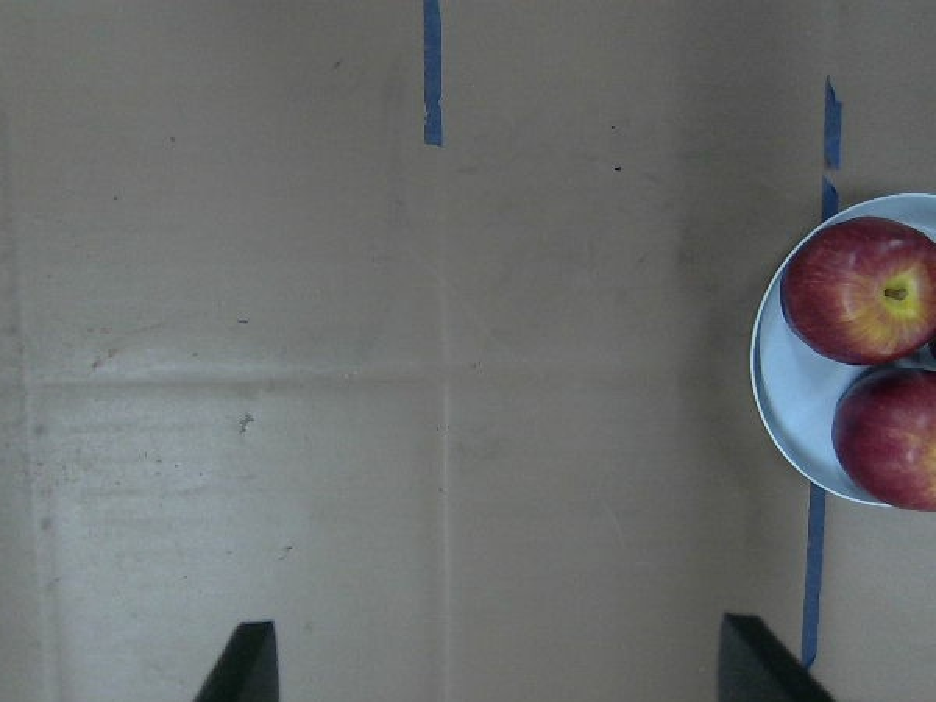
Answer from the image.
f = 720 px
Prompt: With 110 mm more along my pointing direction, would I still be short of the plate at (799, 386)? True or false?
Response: true

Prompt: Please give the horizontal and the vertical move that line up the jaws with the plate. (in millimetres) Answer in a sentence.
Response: Before approaching the plate, the arm must first move 200 mm right and 24 mm up.

